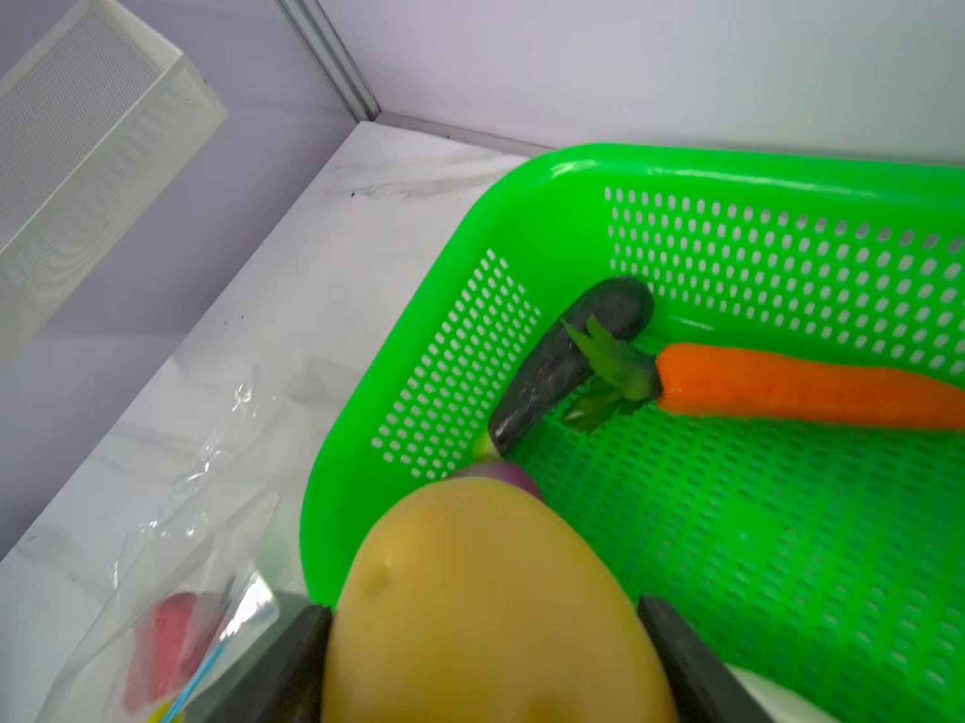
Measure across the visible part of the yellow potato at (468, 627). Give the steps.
Actual size ≈ 5.4 cm
Endpoints: (332, 627), (641, 627)
Size in the image = 641 − 332 = 309 px
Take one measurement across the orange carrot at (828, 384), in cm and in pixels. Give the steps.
Actual size ≈ 2.7 cm
Endpoints: (826, 422), (830, 364)
Size in the image = √((830 − 826)² + (422 − 364)²) = 58 px
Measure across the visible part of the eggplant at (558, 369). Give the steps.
Actual size ≈ 3.4 cm
Endpoints: (536, 345), (575, 388)
Size in the image = √((575 − 536)² + (388 − 345)²) = 58 px
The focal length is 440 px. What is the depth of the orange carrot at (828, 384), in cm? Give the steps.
Distance from the camera = focal length × actual size ÷ size in the image = 440 × 2.7 ÷ 58 = 20.5 cm
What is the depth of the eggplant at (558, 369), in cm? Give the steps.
Distance from the camera = focal length × actual size ÷ size in the image = 440 × 3.4 ÷ 58 = 25.8 cm
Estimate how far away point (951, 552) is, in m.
0.188
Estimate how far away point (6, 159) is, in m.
0.380
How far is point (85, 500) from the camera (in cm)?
46.7
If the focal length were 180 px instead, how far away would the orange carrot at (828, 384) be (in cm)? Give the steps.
Distance from the camera = focal length × actual size ÷ size in the image = 180 × 2.7 ÷ 58 = 8.4 cm
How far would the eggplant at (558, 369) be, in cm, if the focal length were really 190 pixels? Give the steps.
Distance from the camera = focal length × actual size ÷ size in the image = 190 × 3.4 ÷ 58 = 11.1 cm
